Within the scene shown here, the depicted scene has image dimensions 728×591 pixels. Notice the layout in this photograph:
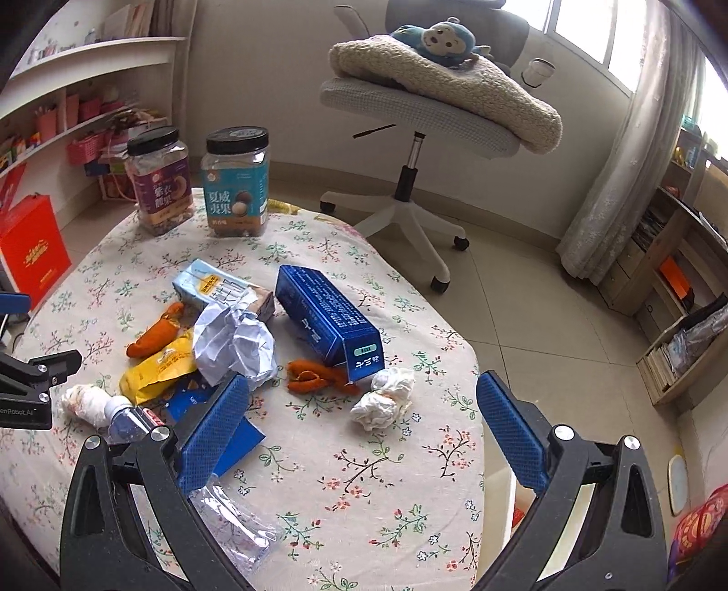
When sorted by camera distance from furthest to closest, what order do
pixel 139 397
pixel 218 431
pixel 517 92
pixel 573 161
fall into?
pixel 573 161 → pixel 517 92 → pixel 139 397 → pixel 218 431

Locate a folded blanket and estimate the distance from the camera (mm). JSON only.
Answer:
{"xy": [455, 86], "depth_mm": 417}

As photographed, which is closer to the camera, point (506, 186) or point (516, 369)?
point (516, 369)

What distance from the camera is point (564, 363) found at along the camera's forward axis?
718 mm

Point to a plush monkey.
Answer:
(439, 41)

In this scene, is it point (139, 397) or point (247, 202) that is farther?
point (247, 202)

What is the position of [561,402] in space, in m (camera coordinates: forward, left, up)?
(0.606, -0.555, -0.297)

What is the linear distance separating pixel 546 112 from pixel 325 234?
20.94 inches

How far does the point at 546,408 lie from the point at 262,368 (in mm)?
732

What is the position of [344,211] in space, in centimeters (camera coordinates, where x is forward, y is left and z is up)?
(106.4, 7.8, 33.7)

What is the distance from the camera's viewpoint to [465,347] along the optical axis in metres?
0.337

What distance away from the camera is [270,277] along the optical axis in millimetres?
349

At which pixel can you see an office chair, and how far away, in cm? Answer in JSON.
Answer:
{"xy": [418, 113], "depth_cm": 47.7}

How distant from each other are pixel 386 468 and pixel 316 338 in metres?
0.136

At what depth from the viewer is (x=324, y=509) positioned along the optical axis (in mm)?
176

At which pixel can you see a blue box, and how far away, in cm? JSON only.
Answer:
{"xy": [327, 318], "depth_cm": 24.9}

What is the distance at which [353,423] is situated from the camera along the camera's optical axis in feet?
0.784

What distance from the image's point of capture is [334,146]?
3.659ft

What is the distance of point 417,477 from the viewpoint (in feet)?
0.680

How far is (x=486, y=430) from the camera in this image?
0.529 metres

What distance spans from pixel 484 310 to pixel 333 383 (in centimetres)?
69.6
